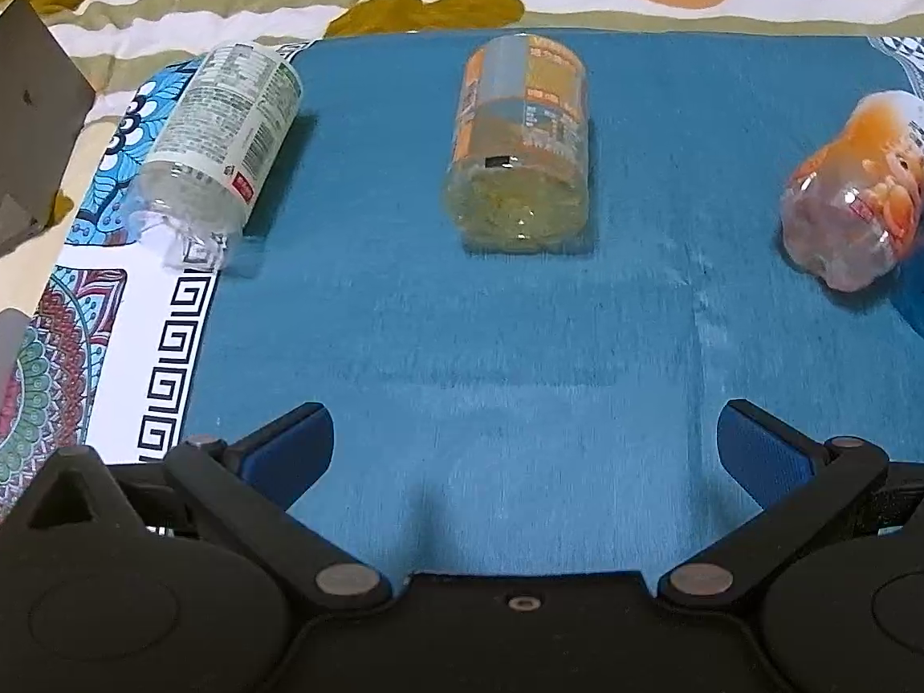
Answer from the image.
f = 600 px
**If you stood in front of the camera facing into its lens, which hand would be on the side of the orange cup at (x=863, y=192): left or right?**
Left.

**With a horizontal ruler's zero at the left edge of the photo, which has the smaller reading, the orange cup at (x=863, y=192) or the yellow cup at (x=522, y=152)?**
The yellow cup.

